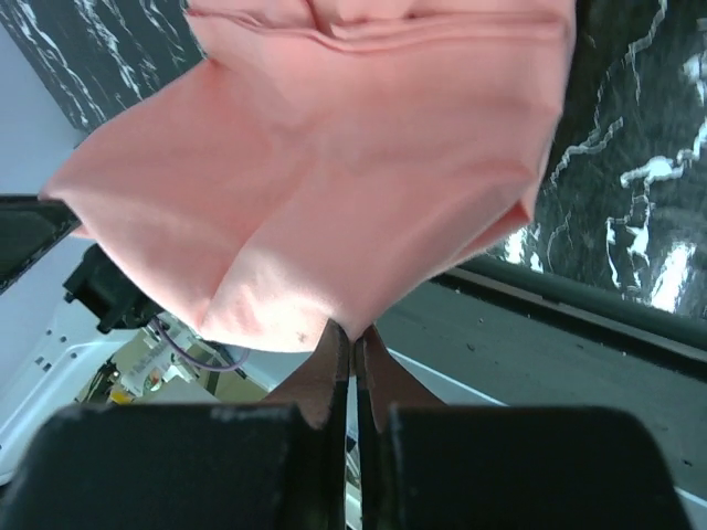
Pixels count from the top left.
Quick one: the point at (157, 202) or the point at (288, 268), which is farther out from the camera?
the point at (157, 202)
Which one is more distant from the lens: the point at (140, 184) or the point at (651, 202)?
the point at (140, 184)
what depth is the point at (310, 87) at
24.8 centimeters
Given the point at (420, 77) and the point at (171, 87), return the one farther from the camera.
the point at (171, 87)
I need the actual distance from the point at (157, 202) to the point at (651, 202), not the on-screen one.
23.4 centimeters
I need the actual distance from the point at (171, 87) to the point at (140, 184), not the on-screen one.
7.9 centimeters
